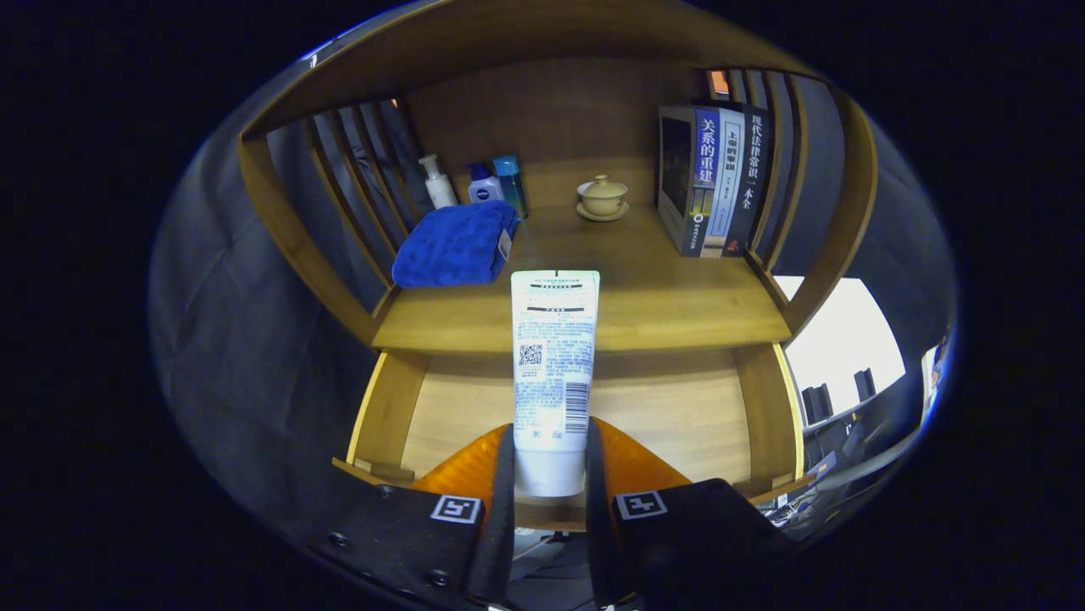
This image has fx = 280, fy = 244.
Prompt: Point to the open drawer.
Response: (x=679, y=407)

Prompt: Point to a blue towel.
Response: (x=454, y=246)

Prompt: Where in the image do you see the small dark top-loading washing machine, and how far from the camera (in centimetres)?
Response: I don't see a small dark top-loading washing machine.

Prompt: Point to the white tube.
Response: (x=553, y=373)

